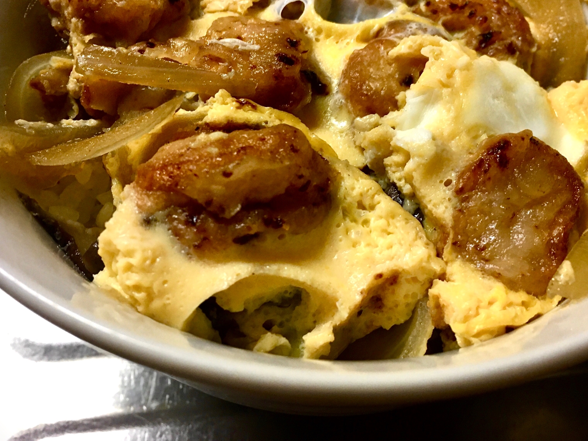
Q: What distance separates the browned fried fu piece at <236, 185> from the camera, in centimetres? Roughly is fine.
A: about 17 cm
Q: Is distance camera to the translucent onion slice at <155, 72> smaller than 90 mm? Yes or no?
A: no
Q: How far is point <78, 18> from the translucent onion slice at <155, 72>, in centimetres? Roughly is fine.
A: about 3 cm
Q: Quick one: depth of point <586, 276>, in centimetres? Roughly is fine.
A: about 18 cm
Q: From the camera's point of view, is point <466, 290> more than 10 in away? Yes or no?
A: no
